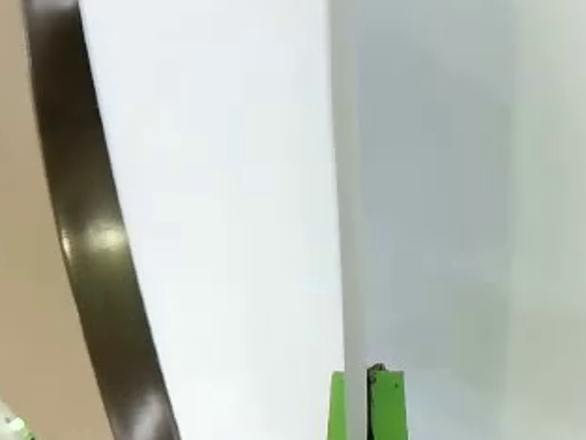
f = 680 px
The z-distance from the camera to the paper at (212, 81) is 20.1 cm.
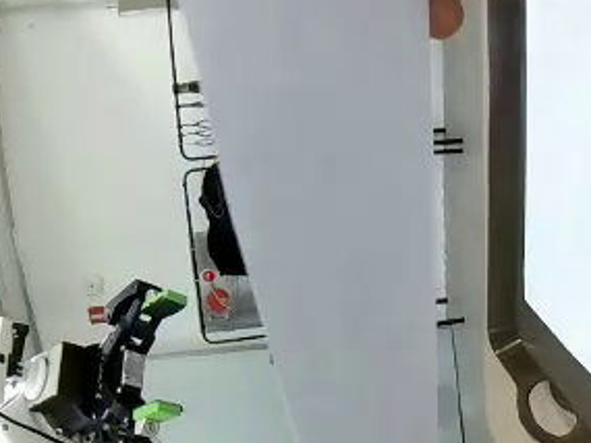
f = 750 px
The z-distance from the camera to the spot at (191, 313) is 452.3 cm.
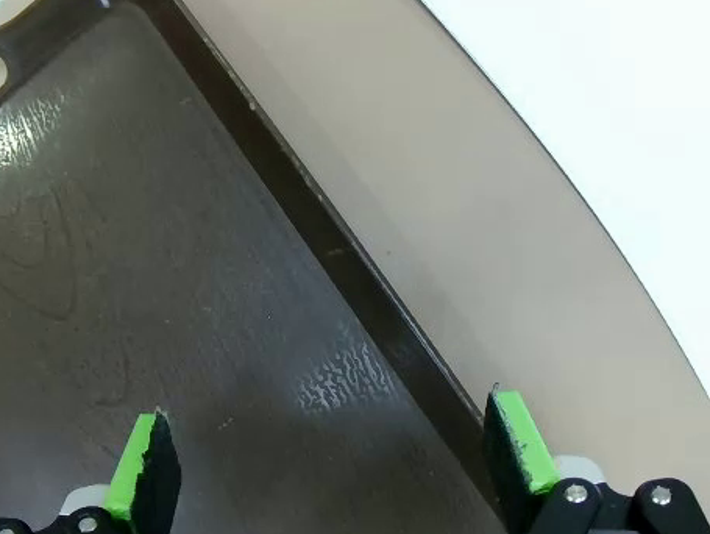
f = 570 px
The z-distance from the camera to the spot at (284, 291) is 24.6 cm.
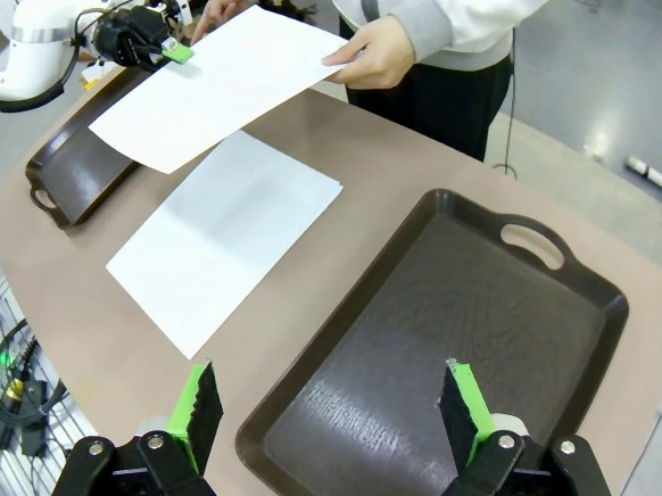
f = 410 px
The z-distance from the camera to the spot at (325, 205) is 53.3 cm.
